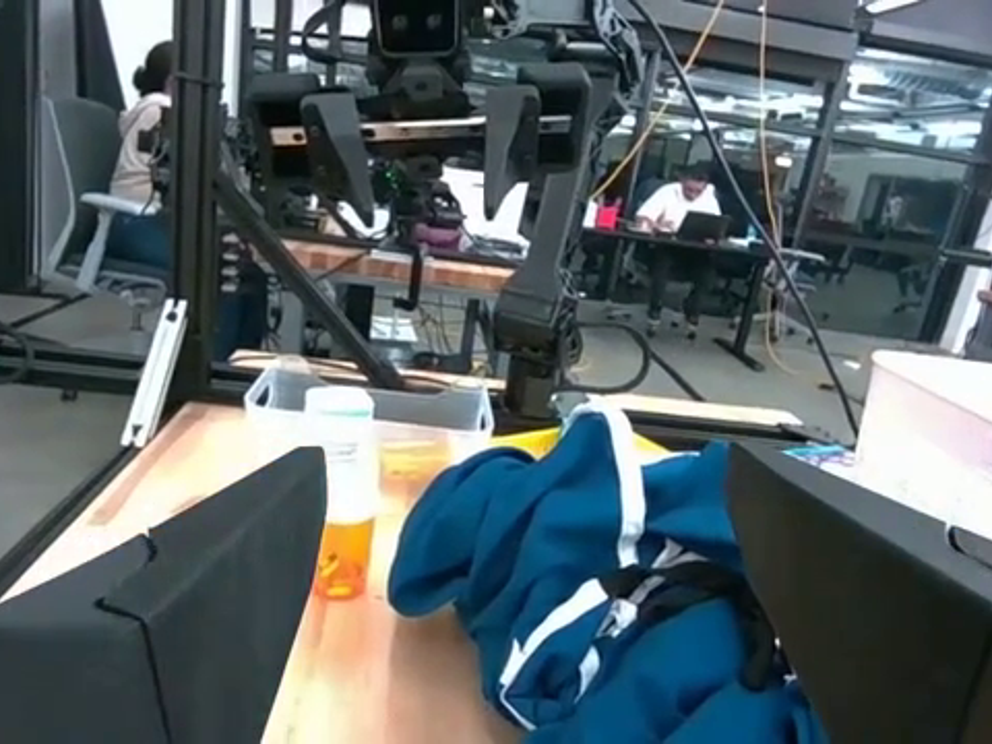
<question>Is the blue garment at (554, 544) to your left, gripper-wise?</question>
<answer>no</answer>
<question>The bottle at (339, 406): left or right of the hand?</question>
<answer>left</answer>
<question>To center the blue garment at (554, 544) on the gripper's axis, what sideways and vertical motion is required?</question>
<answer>right 2.6 centimetres; down 13.8 centimetres</answer>
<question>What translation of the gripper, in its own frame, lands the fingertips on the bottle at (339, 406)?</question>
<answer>left 11.8 centimetres; down 15.0 centimetres; forward 37.6 centimetres</answer>
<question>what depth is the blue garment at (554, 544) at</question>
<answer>32.7 centimetres</answer>
